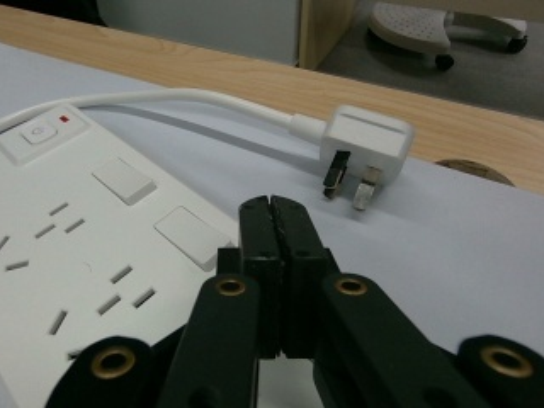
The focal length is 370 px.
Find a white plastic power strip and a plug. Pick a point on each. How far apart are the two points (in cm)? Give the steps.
White plastic power strip: at (73, 238), depth ≈ 13.4 cm
Plug: at (366, 140), depth ≈ 15.1 cm
Gap across the image ≈ 11.9 cm
Depth gap = 15.1 − 13.4 = 1.7 cm
Straight-line distance = √(gap across the image² + depth gap²) = √(11.9² + 1.7²) = 12.0 cm
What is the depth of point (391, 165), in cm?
15.4
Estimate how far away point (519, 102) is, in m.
1.30
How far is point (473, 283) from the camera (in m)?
0.14
